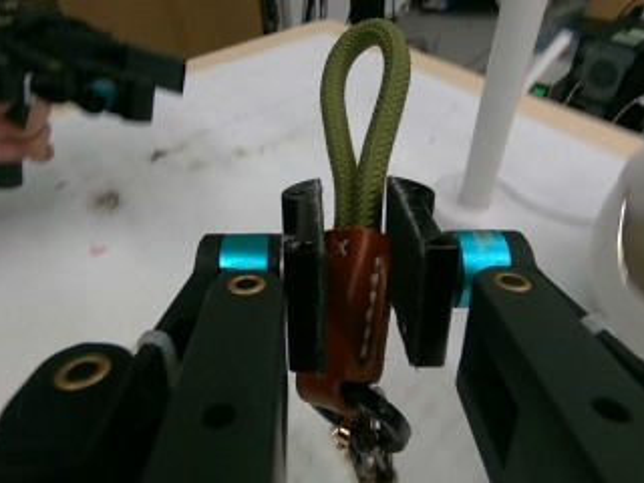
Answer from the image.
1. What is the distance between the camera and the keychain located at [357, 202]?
Somewhere near 0.105m.
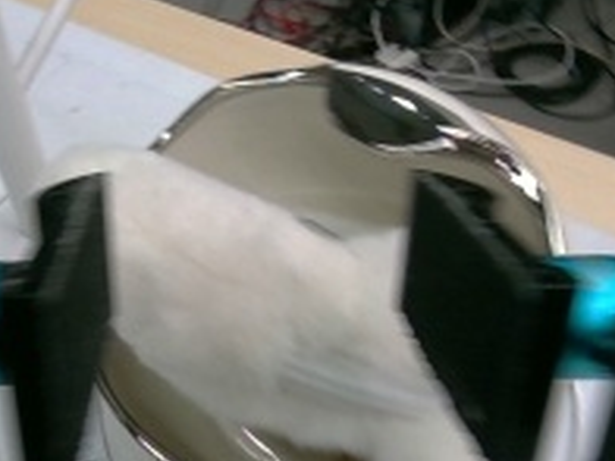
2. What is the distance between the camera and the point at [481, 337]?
Somewhere near 0.092m.
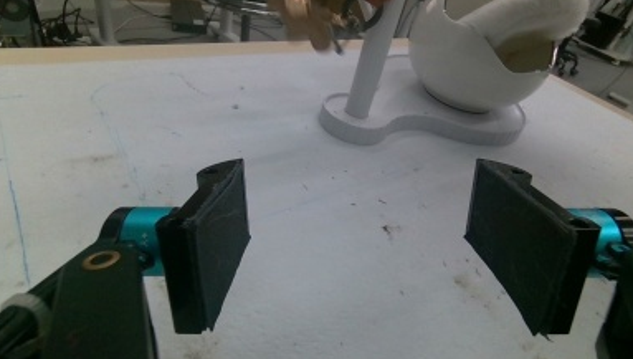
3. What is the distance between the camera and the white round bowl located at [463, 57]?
Somewhere near 0.295m.
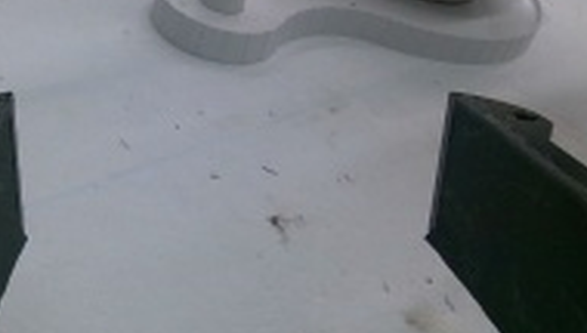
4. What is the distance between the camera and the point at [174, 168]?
Somewhere near 0.224m.
